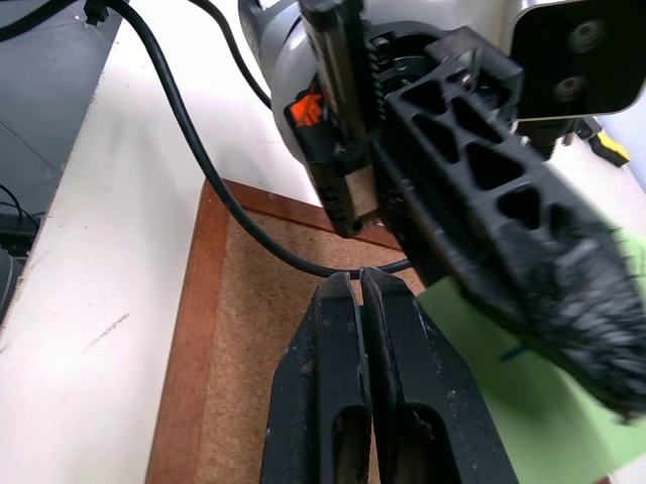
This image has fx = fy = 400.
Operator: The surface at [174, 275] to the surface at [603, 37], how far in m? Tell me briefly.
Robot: approx 0.182 m
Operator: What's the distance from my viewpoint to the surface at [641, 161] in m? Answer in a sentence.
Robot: I'd say 0.607 m.
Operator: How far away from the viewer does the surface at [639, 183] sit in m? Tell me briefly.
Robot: Somewhere near 0.602 m.
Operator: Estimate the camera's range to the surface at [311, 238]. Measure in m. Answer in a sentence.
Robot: Its depth is about 0.240 m.
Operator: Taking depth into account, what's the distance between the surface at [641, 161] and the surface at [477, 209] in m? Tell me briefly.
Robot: Close to 0.720 m.
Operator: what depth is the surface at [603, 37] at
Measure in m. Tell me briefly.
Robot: About 0.101 m.
